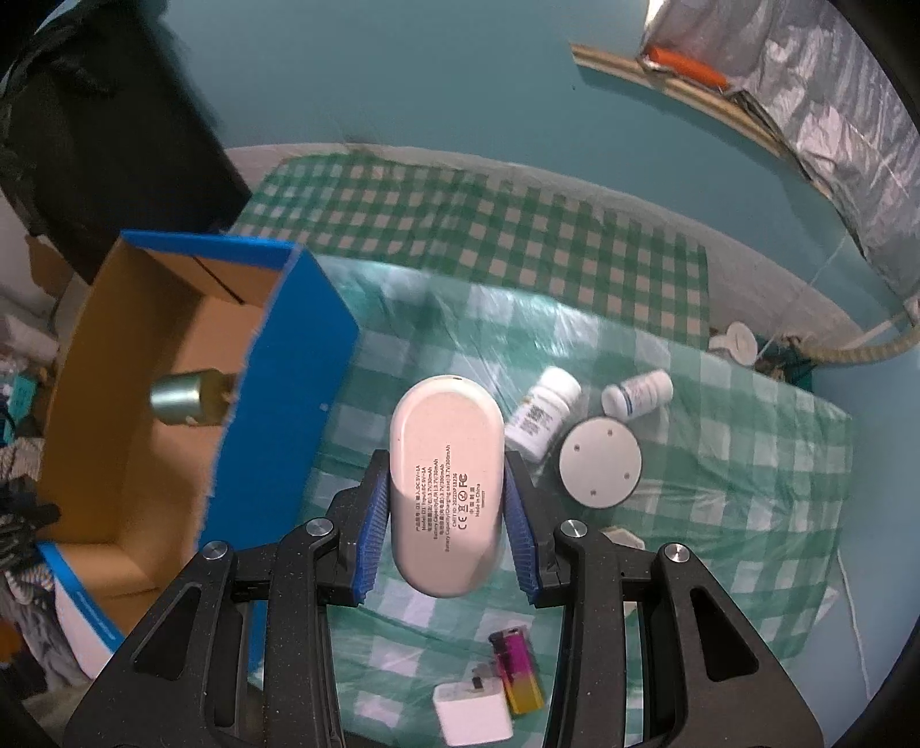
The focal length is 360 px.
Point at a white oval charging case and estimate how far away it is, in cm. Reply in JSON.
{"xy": [446, 484], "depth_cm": 9.6}
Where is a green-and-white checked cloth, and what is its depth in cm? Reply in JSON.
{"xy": [719, 489], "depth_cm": 20.9}
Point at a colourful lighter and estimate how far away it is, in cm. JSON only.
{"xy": [518, 671], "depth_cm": 17.7}
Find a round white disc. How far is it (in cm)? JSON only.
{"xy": [601, 464], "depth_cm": 20.1}
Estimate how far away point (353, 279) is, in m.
0.283
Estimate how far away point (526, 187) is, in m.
0.697
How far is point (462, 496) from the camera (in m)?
0.096
